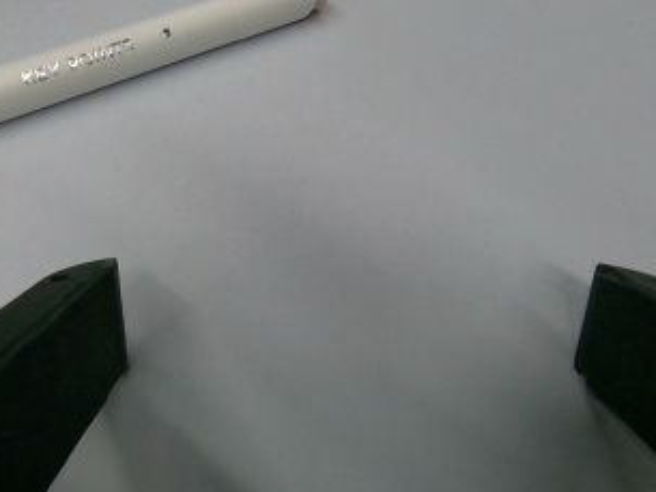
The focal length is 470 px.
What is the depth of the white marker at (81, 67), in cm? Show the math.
True span ≈ 1.2 cm
Edges: (74, 44), (89, 88)
Span in the image = √((89 − 74)² + (88 − 44)²) = 46 px
Depth = focal length × true span ÷ span in the image = 470 × 1.2 ÷ 46 = 12.3 cm
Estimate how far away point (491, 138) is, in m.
0.12
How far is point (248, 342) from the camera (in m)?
0.10
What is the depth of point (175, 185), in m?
0.11
